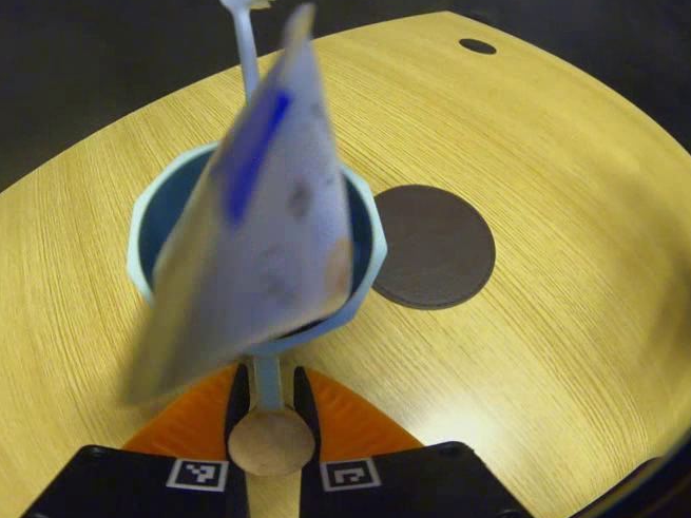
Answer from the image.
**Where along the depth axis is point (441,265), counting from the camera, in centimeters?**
21.1 centimeters

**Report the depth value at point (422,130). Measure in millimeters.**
269 millimeters

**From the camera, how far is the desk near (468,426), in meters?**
0.166 meters

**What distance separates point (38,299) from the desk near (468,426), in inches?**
12.6 inches

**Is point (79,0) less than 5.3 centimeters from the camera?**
no

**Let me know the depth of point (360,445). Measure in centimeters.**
8.9 centimeters

